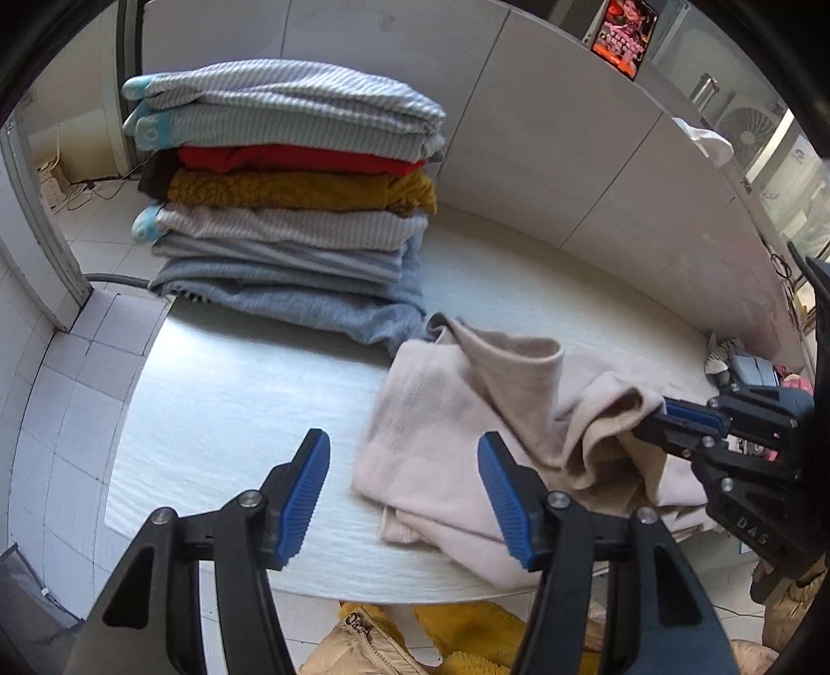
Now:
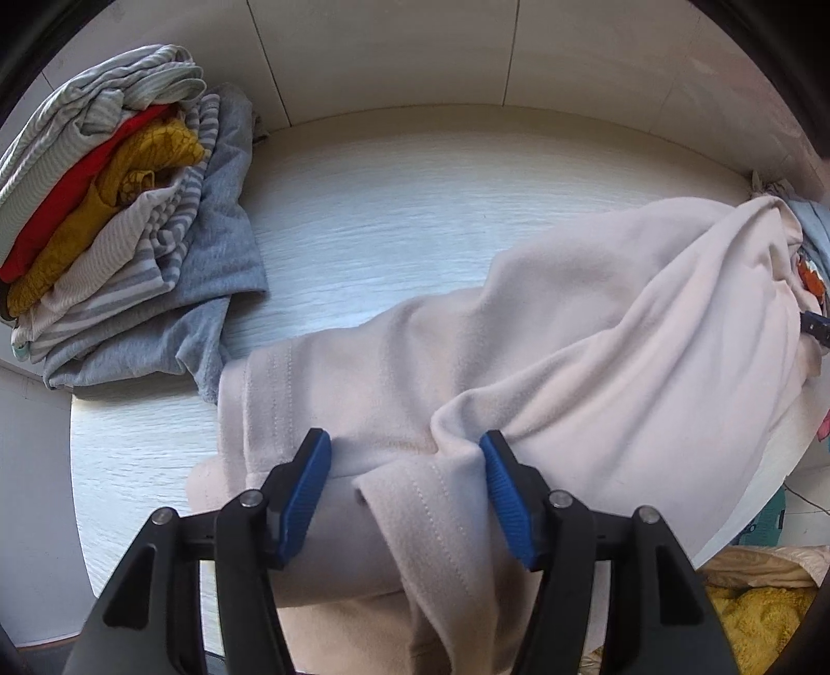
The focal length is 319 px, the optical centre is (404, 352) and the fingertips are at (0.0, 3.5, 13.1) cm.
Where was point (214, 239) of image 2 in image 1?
[411, 265]
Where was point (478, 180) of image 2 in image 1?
[542, 298]
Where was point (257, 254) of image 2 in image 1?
[426, 291]
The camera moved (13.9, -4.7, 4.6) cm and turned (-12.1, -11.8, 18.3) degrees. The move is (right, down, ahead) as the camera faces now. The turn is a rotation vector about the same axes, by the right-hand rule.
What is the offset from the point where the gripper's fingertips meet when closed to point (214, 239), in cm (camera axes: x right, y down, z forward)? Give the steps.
Same point in image 1: (411, 265)
Lens distortion: too large to triangulate
Estimated depth ≈ 16.3 cm
Right of the camera ≈ -11.8 cm
Down from the camera ≈ -7.0 cm
From the fingertips = (right, down, depth) − fingertips = (-11.8, -7.0, 16.3) − (0.0, 3.5, 13.1) = (-11.8, -10.5, 3.2) cm
Is that point where the fingertips would close? no
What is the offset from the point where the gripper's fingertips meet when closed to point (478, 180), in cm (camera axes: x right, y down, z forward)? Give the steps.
Same point in image 1: (542, 298)
Lens distortion: too large to triangulate
Estimated depth ≈ 20.8 cm
Right of the camera ≈ 5.5 cm
Down from the camera ≈ -12.8 cm
From the fingertips = (right, down, depth) − fingertips = (5.5, -12.8, 20.8) − (0.0, 3.5, 13.1) = (5.5, -16.3, 7.7) cm
Is that point where the fingertips would close? no
